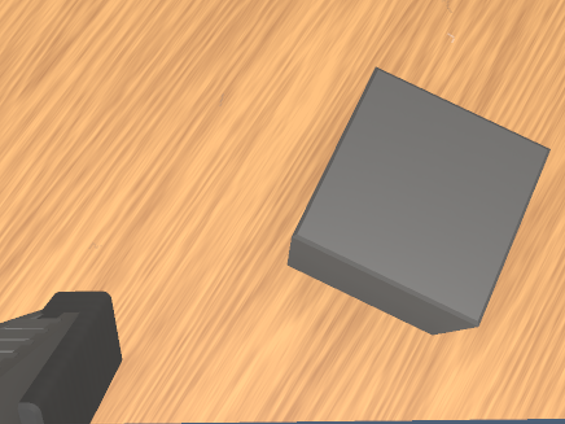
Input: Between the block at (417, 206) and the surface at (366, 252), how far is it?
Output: 0.6 inches
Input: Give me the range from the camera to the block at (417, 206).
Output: 6.1 inches
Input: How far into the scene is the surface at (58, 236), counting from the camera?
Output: 7.9 inches
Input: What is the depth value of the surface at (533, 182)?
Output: 6.2 inches
